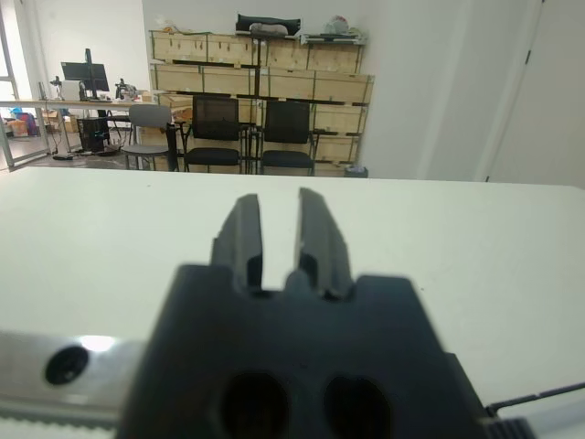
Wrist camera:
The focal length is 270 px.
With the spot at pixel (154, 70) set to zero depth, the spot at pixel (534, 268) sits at -2.41 metres.
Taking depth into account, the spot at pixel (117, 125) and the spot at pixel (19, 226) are 4.22 metres apart.
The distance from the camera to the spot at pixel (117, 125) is 3.85 metres.
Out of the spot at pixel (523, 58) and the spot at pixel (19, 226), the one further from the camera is the spot at pixel (523, 58).
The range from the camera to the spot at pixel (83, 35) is 3.74 metres.
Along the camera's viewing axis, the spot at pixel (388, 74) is 2.45 metres out.
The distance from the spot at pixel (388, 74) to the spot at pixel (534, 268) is 2.63 metres.
